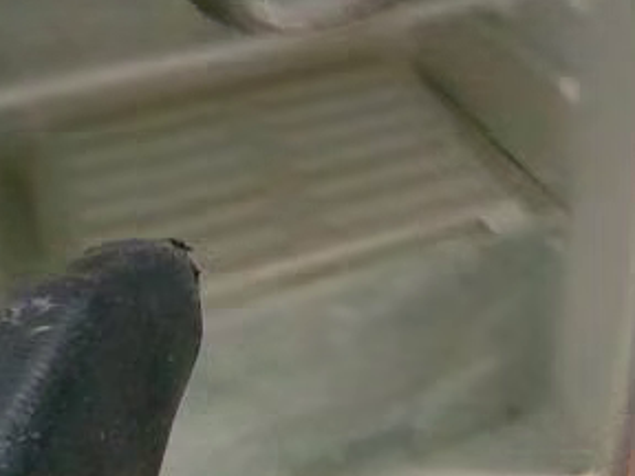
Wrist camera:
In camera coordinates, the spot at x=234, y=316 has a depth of 23 inches.
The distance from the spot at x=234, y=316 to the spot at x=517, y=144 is 10 inches.
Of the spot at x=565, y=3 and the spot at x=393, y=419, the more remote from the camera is the spot at x=393, y=419.
